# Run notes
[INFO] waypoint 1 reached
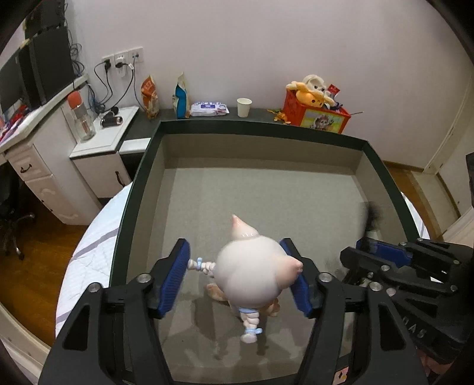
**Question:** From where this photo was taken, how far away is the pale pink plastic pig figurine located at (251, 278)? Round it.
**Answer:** 8cm.

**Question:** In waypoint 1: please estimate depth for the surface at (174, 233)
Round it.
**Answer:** 17cm.

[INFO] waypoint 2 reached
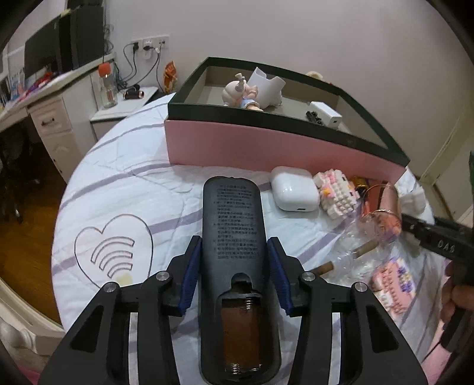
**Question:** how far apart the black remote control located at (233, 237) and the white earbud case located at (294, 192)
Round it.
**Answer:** 6cm.

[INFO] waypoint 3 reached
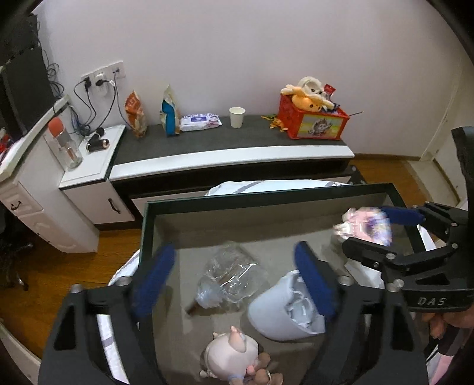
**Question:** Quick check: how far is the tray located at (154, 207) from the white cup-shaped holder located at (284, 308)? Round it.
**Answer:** 12cm.

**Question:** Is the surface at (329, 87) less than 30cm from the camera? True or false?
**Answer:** False.

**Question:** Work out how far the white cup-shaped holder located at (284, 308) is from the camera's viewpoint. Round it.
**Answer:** 9cm.

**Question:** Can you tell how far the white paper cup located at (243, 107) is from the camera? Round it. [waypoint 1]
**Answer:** 85cm.

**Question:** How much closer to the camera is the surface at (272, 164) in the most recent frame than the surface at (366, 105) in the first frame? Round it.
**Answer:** 20cm.

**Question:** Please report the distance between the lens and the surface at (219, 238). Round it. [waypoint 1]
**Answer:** 17cm.

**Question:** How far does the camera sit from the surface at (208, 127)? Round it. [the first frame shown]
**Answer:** 19cm.

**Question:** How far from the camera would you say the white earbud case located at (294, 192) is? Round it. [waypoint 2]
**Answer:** 14cm.

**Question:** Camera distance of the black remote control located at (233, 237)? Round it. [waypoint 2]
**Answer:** 11cm.

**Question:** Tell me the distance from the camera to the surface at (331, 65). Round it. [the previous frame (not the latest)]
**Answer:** 85cm.

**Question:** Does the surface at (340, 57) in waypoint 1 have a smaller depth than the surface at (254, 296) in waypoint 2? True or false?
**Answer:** False.

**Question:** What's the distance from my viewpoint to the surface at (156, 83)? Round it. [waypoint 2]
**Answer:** 94cm.

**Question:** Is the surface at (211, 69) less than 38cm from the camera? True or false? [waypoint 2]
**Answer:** True.

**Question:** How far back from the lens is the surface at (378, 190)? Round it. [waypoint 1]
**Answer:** 19cm.

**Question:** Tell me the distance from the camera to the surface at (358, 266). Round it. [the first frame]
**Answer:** 11cm.

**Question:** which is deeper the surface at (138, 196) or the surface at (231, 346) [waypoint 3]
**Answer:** The surface at (138, 196).

